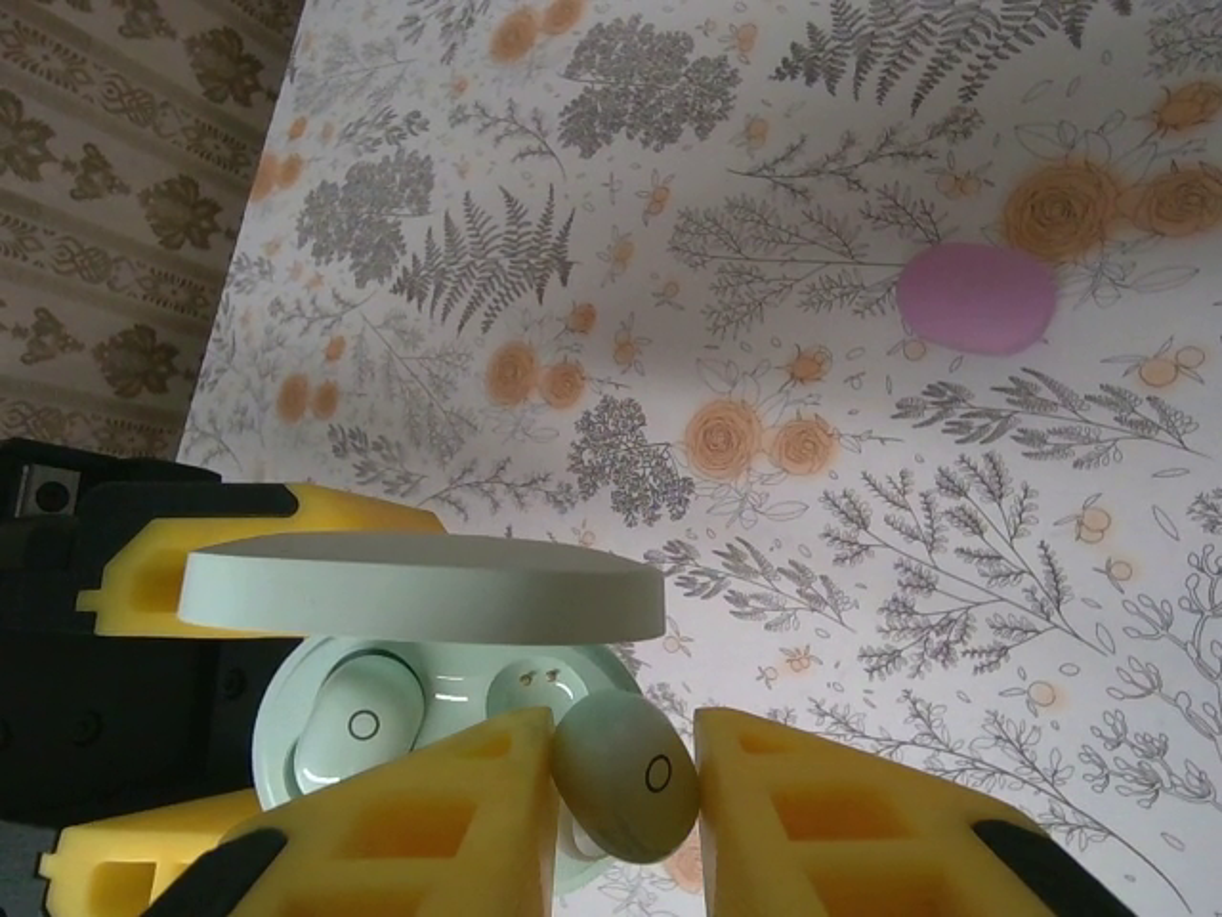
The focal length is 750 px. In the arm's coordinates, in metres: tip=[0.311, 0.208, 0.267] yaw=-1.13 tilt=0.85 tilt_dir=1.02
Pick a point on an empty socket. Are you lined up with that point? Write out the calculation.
Empty socket: pixel (539, 690)
Spot straight below the gripper: (626, 742)
Error right in the image: about -0.017 m
Error up in the image: about 0.006 m
Image right, in the arm's axes = (cos(yaw), sin(yaw)) = (cos(-1.13), sin(-1.13)) = (0.427, -0.904)
Image up, in the arm's axes = (-sin(yaw), cos(yaw)) = (0.904, 0.427)
Move = error right * image right + error up * image up = -0.017 * (0.427, -0.904) + 0.006 * (0.904, 0.427) = (-0.002, 0.018) m
New position = tip + move = (0.311, 0.208) + (-0.002, 0.018) = (0.309, 0.226) m
Length of the move = sqrt((-0.002)^2 + 0.018^2) = 0.018 m
Lined up (within 0.02 m)? 0.018 < 0.02, so yes
